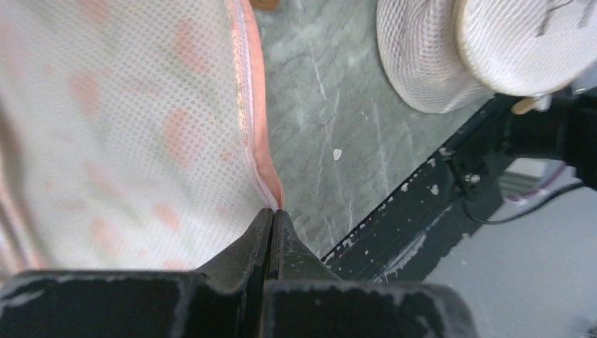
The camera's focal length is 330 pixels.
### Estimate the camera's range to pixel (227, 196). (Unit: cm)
Approximately 22.9 cm

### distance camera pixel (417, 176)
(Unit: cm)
Approximately 34.1 cm

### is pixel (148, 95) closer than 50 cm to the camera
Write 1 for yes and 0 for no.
1

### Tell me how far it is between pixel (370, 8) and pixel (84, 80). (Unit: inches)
Approximately 8.9 in

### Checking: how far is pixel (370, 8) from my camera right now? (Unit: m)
Approximately 0.286 m

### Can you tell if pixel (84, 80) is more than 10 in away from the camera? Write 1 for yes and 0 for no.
0

